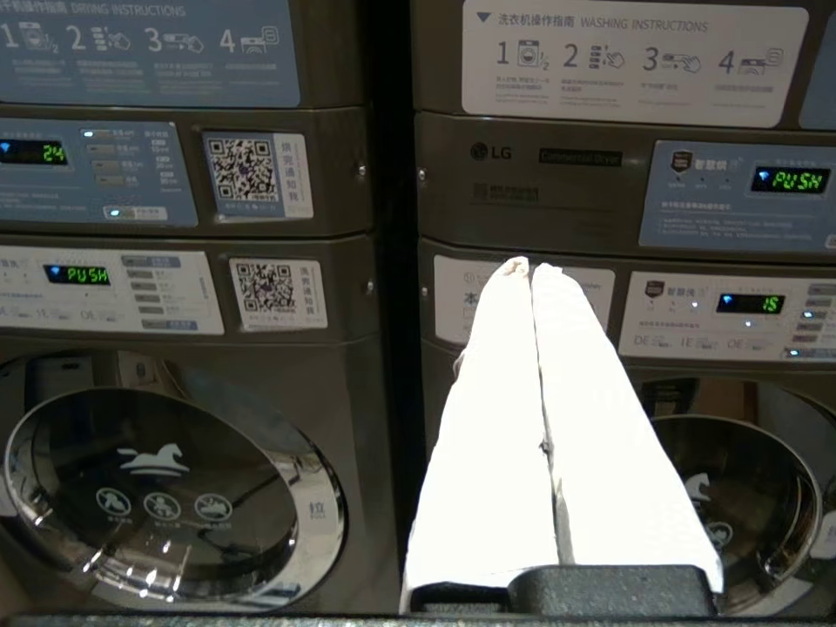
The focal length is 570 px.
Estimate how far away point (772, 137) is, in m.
0.511
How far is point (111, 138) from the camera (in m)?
0.542
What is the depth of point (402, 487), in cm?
84.8
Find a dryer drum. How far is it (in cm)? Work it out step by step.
Location: (173, 484)
Opposite edges: (6, 474), (339, 489)
Size in pixels = sqrt((339 - 6)^2 + (489 - 474)^2) = 333 px
Physical size ≈ 48.8 cm
Depth = focal length * physical size / size in pixels = 570 * 48.8 / 333 = 83.5 cm
